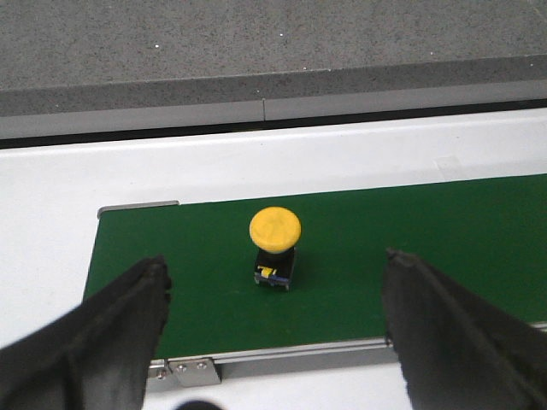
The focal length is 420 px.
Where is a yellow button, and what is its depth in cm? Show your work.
Position in the image: (274, 228)
Edge pixels: (249, 229), (300, 229)
Span in pixels = 300 - 249 = 51 px
True span ≈ 3.7 cm
Depth = focal length × true span / span in pixels = 420 × 3.7 / 51 = 30.5 cm
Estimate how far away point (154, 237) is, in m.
0.392
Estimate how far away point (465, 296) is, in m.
0.086
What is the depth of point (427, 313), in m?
0.092
